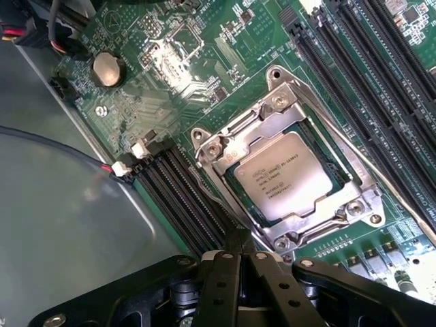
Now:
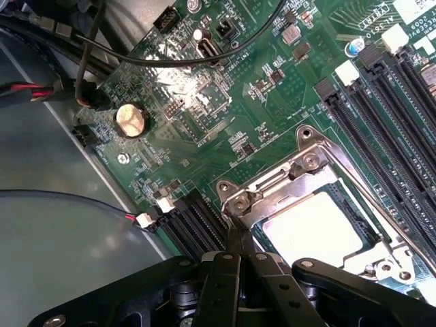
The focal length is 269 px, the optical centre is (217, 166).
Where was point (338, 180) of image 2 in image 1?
[307, 118]
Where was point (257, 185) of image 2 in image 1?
[228, 128]
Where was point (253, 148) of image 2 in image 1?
[225, 93]
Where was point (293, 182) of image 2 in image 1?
[263, 122]
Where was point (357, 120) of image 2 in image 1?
[325, 58]
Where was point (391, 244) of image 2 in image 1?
[361, 186]
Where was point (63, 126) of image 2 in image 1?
[41, 77]
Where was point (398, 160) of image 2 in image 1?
[367, 97]
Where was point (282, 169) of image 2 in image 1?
[252, 110]
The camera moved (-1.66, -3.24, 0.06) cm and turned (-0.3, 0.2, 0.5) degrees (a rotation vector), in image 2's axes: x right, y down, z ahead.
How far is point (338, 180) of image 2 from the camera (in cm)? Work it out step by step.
Match in image 1: (307, 118)
Lens distortion: small
Corrected for the turn = (307, 118) rotated by (0.3, -0.2, -0.5) degrees = (306, 116)
Parallax in y = 116 - 180 = -64 px
Pixels from centre = 116 - 166 = -50 px
Depth = (focal length * move down - pixels from centre * move ahead) / parallax = (269 * (-3.24) - (-50) * 0.06) / (-64) = (-871.56 - (-3)) / (-64) = -868.56 / (-64) = 13.6 cm
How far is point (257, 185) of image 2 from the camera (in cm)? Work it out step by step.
Match in image 1: (228, 128)
Lens distortion: small
Corrected for the turn = (228, 128) rotated by (0.3, -0.2, -0.5) degrees = (227, 126)
Parallax in y = 126 - 185 = -59 px
Pixels from centre = 126 - 166 = -40 px
Depth = (focal length * move down - pixels from centre * move ahead) / parallax = (269 * (-3.24) - (-40) * 0.06) / (-59) = (-871.56 - (-2.4)) / (-59) = -869.16 / (-59) = 14.7 cm
